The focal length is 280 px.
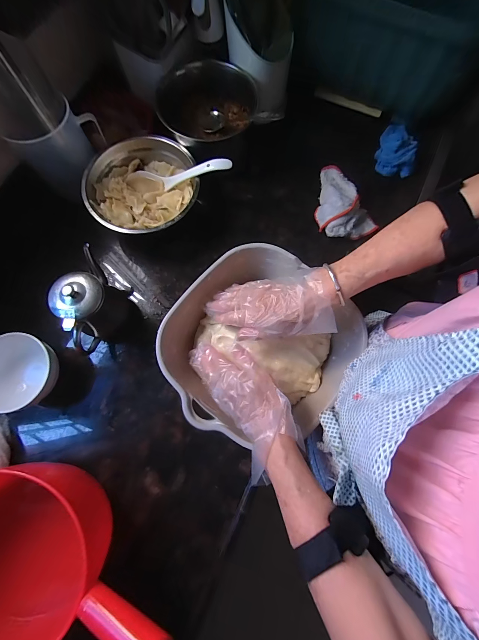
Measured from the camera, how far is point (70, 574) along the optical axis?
16.77 inches

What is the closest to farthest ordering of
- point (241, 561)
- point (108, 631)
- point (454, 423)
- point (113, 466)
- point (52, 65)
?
point (454, 423) < point (108, 631) < point (241, 561) < point (113, 466) < point (52, 65)

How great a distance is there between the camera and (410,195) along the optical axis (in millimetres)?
586

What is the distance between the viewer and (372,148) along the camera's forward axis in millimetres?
598

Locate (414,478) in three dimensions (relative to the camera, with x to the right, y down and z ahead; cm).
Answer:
(11.3, 10.2, 16.8)

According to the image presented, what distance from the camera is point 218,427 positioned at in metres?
0.35

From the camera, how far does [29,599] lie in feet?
1.25

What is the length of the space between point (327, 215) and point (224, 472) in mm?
469

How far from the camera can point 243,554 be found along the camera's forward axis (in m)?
0.39

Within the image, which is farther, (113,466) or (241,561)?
(113,466)

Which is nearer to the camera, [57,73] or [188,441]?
[188,441]

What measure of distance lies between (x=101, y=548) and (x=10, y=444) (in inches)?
8.79

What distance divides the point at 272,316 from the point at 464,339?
196mm

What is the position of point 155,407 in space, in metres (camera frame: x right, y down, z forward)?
(-0.134, 0.143, 0.446)

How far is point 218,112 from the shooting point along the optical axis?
529mm

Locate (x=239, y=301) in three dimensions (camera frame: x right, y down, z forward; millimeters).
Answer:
(1, -23, 368)

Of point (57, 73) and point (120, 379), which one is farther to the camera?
point (57, 73)

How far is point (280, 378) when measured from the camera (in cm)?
39.3

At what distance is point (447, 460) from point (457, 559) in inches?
2.02

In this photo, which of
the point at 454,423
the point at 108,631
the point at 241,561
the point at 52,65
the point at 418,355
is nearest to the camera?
the point at 454,423

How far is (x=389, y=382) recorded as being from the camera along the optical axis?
23.2 centimetres

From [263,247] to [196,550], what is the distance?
1.486ft

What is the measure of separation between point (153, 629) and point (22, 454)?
1.039 ft
